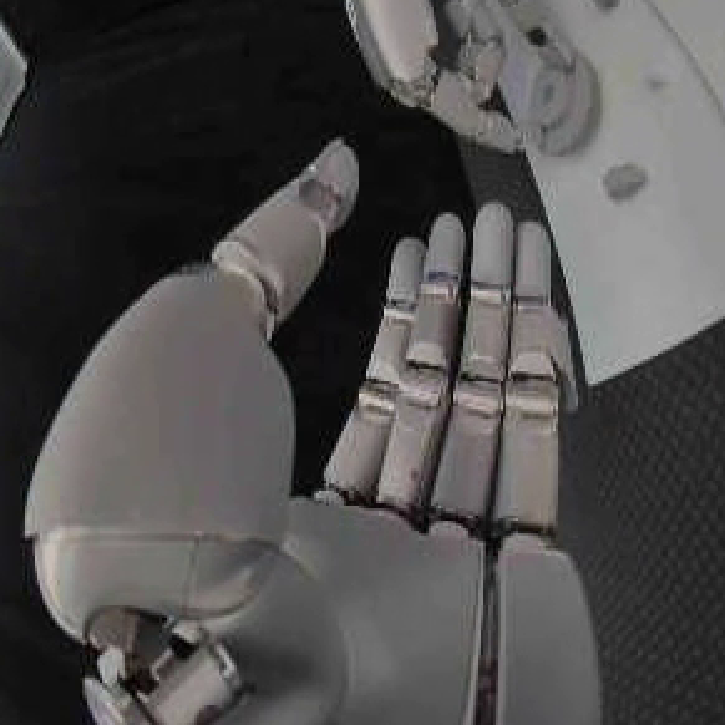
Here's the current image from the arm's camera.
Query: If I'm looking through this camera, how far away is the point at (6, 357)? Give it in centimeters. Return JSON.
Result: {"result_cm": 57.7}
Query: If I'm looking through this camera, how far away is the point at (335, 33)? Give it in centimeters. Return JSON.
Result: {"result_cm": 100.3}
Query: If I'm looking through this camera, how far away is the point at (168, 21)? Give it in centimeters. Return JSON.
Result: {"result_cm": 101.3}
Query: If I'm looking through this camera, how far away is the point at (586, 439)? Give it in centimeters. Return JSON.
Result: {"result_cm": 25.0}
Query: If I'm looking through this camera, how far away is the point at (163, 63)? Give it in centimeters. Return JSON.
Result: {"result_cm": 93.3}
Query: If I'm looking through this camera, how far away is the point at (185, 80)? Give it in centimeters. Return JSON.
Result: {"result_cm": 90.4}
